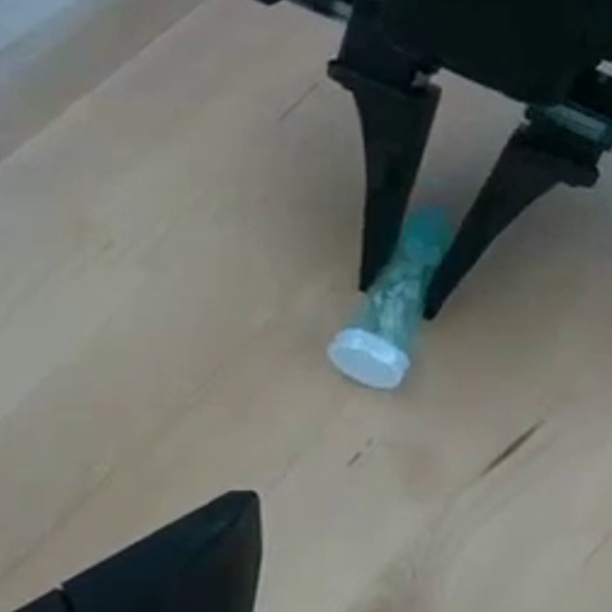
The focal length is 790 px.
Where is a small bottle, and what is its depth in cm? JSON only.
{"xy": [367, 350], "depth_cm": 26.1}
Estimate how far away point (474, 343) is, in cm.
28.4
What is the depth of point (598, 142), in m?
0.238
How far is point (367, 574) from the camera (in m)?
0.257
